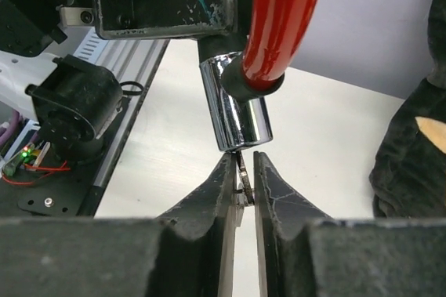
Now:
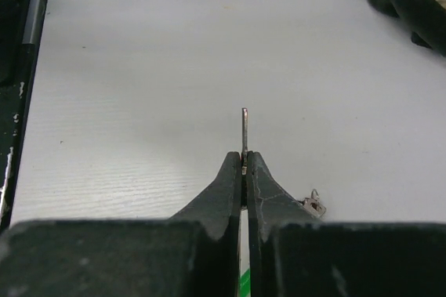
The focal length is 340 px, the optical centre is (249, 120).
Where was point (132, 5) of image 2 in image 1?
[185, 170]
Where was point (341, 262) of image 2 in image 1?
on the gripper
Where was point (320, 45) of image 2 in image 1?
hidden
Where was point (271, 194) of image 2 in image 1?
on the gripper
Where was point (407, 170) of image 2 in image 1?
out of view
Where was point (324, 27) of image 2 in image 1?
hidden
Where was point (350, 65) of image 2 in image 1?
hidden
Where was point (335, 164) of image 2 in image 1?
out of view
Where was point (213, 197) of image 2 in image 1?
on the gripper
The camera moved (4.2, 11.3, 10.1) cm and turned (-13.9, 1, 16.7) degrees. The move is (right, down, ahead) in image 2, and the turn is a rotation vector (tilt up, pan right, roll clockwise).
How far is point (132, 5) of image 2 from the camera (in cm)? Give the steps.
In image 1: (185, 170)
Lens distortion: small
With the camera's turn undone = (185, 170) rotated by (13.9, -1, -16.7) degrees = (185, 105)
Disparity in y = 105 - 5 = 100 px
Pixels from centre = 105 - 120 = -15 px
Depth = (focal length * move down - pixels from centre * move ahead) / disparity = (340 * 11.3 - (-15) * 10.1) / 100 = (3842 - (-151.5)) / 100 = 3993.5 / 100 = 39.9 cm
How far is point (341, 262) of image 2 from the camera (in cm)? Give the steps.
In image 1: it moves with the camera, so can't triangulate
Depth by eye: about 3.2 cm
